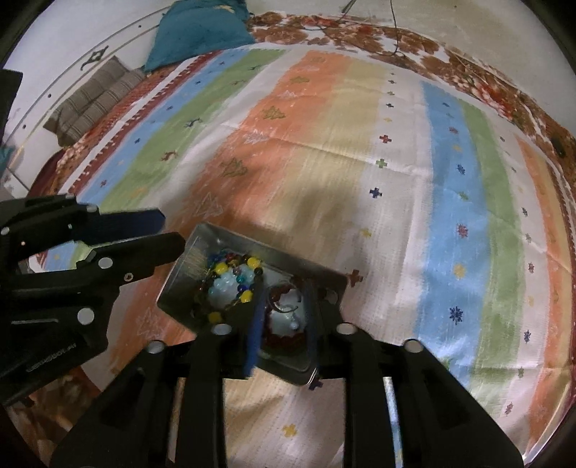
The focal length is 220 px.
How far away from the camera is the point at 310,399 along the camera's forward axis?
0.554 feet

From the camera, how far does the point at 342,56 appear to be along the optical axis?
0.441 m

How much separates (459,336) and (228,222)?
12.19 inches

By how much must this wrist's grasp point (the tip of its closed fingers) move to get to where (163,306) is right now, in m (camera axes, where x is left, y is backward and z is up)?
(0.108, -0.035, -0.025)

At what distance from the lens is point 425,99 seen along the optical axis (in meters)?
0.357

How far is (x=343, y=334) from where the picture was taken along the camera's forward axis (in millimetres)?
75

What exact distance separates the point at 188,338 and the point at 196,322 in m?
0.024

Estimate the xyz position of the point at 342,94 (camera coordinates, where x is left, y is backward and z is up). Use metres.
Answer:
(-0.106, -0.359, 0.274)

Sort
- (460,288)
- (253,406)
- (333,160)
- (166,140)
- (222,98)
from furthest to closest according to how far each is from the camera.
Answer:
(222,98)
(166,140)
(333,160)
(460,288)
(253,406)

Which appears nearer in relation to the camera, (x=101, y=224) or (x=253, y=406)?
(x=101, y=224)

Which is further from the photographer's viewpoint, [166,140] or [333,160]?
[166,140]

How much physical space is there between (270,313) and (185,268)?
94 millimetres

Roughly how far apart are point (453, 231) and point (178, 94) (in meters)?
0.632

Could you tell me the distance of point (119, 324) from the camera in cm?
20.1

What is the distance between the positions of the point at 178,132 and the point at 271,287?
33.1 centimetres

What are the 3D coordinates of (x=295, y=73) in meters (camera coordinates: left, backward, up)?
(-0.017, -0.401, 0.364)

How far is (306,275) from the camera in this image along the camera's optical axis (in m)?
0.199

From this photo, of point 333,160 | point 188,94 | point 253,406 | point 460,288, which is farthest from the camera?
point 188,94

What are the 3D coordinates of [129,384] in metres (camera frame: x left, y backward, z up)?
(0.050, -0.045, -0.048)

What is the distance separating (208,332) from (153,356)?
0.080 ft

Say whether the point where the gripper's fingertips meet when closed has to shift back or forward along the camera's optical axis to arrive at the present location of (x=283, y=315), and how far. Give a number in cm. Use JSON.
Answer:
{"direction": "forward", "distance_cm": 8.1}

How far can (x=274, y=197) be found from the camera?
0.270 meters

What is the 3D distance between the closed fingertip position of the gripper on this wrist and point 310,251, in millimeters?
115

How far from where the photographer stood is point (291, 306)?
0.212 metres

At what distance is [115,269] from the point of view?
0.072 metres

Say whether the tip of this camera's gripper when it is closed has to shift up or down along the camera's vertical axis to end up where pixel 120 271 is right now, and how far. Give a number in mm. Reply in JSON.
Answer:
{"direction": "up", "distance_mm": 21}

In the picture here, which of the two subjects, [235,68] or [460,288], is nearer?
[460,288]
